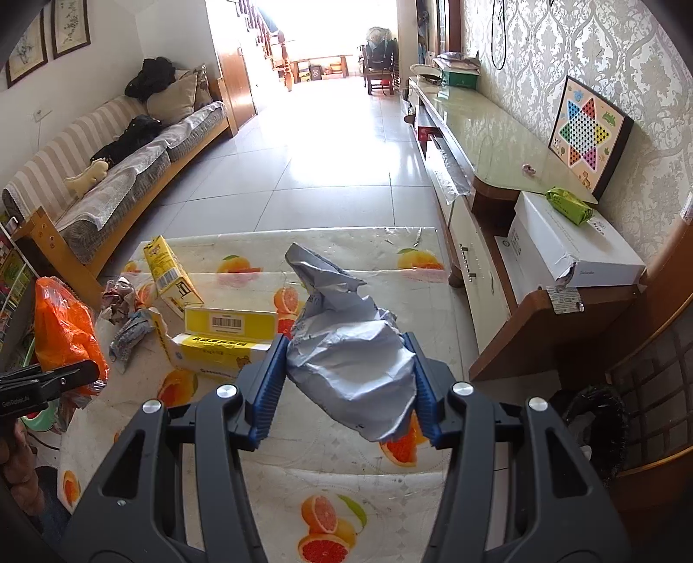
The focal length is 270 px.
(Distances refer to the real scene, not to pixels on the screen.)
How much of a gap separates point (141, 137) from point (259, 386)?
1958mm

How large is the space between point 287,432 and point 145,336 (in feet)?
0.779

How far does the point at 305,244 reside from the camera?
357mm

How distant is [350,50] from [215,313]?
4.924 metres

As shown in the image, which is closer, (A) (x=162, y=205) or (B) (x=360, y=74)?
(A) (x=162, y=205)

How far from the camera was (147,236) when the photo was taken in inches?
46.81

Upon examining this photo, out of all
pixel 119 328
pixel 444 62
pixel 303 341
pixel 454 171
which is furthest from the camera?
pixel 444 62

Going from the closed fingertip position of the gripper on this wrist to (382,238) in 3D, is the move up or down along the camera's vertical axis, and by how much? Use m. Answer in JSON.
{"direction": "up", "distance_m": 0.081}

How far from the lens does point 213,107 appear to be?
1.645 meters

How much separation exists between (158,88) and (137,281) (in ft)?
6.918

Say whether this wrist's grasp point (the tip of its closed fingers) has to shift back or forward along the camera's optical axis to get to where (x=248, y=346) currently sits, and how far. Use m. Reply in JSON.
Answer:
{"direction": "forward", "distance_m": 0.096}

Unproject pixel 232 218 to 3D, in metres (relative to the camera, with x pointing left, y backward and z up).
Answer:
(0.537, -1.184, 0.257)

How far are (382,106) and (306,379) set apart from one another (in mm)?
2744

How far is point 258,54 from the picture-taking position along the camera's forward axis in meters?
2.254

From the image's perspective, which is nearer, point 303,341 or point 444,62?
point 303,341

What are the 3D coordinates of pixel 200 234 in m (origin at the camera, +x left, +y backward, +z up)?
(0.688, -1.136, 0.179)

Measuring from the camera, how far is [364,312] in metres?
0.111

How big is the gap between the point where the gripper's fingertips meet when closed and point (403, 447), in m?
0.137

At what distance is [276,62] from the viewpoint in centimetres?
280.9

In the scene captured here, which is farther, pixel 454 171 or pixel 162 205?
pixel 162 205

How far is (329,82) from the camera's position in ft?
11.334

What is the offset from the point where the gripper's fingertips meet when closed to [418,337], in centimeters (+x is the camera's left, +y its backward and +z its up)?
(-7.3, -12.6, -3.0)

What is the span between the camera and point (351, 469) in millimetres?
179

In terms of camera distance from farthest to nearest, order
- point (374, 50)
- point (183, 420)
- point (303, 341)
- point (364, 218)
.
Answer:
point (374, 50)
point (364, 218)
point (303, 341)
point (183, 420)

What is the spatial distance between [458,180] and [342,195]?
1.990ft

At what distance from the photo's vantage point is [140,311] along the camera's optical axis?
0.285 m

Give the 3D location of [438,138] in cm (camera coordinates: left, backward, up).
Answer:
(-40.2, -98.7, 56.6)
